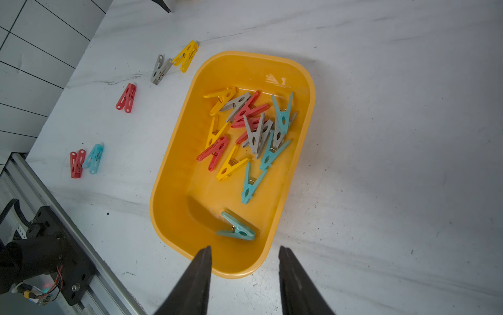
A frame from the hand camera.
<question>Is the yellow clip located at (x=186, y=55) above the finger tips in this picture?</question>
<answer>Yes.</answer>
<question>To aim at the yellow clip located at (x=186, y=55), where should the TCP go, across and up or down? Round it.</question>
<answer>0.12 m left / 0.10 m up.</answer>
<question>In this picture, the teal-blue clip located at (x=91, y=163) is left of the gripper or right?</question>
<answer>Left.</answer>
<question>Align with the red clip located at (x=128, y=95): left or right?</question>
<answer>Left.</answer>
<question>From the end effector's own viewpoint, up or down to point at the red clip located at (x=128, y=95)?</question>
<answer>Up.</answer>
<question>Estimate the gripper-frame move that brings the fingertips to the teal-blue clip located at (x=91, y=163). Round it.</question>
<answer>0.31 m left / 0.08 m down / 0.25 m forward.</answer>
